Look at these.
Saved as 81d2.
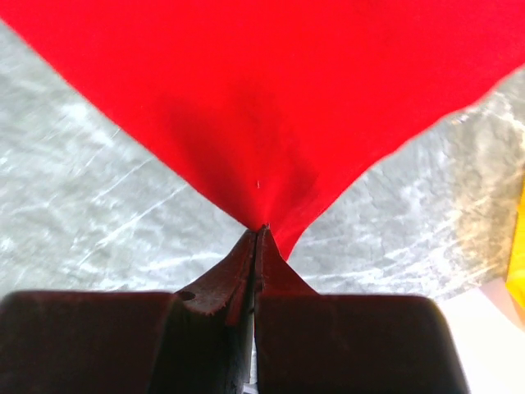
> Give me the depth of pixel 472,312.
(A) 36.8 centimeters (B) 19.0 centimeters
A
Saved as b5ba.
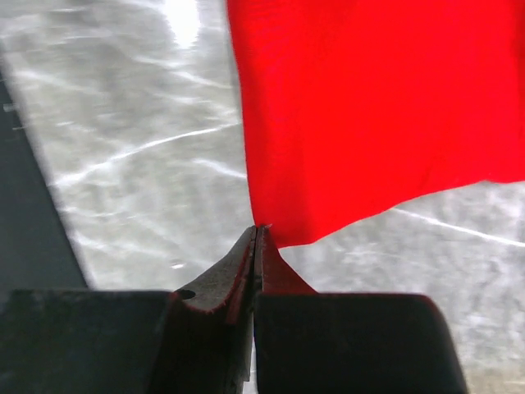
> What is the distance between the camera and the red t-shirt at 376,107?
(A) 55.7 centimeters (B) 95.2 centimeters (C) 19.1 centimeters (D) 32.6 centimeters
C
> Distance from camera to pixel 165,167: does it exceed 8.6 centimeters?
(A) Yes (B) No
A
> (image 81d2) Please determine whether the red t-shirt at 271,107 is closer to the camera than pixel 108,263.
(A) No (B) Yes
B
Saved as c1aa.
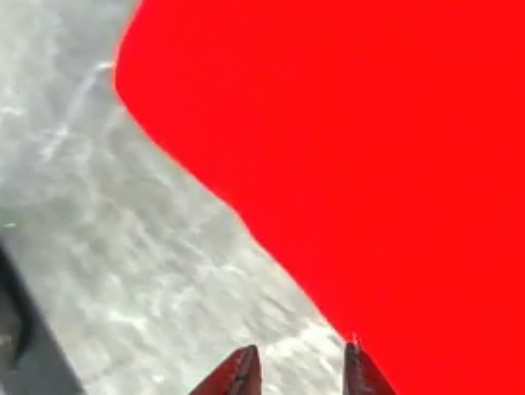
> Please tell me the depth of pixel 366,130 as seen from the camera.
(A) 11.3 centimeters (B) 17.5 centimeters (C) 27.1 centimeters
C
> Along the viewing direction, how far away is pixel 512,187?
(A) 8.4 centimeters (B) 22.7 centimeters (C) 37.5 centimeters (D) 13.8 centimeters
B
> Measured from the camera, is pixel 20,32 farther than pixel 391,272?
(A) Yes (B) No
A
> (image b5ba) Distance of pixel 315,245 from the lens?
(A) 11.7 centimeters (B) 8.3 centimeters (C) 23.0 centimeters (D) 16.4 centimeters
C
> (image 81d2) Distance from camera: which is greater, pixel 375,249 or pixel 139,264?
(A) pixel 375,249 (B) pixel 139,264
A
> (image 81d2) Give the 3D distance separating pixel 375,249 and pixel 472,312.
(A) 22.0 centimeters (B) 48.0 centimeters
A
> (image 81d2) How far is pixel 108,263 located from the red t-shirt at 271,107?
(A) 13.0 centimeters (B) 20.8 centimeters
A
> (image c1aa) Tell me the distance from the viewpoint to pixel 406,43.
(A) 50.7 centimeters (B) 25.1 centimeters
B
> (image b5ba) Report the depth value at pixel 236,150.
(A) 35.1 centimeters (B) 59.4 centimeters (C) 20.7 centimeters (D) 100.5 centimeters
C
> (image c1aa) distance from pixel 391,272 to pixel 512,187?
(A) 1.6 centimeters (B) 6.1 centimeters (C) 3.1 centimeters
B
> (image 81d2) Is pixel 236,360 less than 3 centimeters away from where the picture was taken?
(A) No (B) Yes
A
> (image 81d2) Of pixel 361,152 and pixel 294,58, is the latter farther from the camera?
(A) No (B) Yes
A
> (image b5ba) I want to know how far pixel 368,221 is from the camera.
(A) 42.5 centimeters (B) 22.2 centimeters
B
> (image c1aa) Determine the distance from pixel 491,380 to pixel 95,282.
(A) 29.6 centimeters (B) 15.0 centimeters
A
